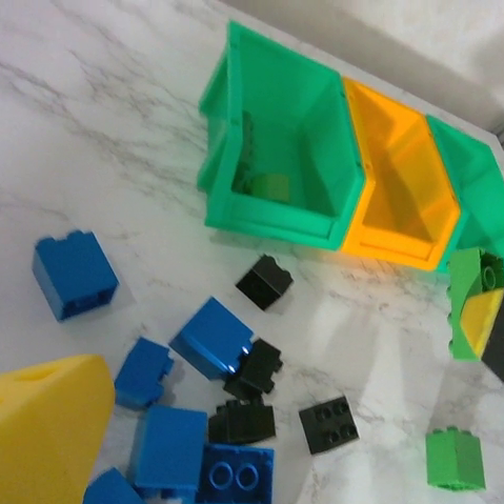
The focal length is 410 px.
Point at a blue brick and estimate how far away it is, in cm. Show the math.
Location: (74, 273)
Endpoints: (57, 240), (91, 308)
Size in pixels = sqrt((91 - 57)**2 + (308 - 240)**2) = 76 px
Actual size ~ 4.4 cm
Depth = focal length * actual size / size in pixels = 410 * 4.4 / 76 = 23.7 cm
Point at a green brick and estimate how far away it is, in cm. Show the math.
Location: (455, 449)
Endpoints: (428, 460), (481, 458)
Size in pixels = sqrt((481 - 428)**2 + (460 - 458)**2) = 53 px
Actual size ~ 4.2 cm
Depth = focal length * actual size / size in pixels = 410 * 4.2 / 53 = 32.5 cm
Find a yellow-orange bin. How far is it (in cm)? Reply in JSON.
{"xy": [407, 210], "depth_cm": 45.9}
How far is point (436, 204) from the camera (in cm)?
42.8
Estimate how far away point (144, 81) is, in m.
0.372
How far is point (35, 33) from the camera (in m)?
0.333
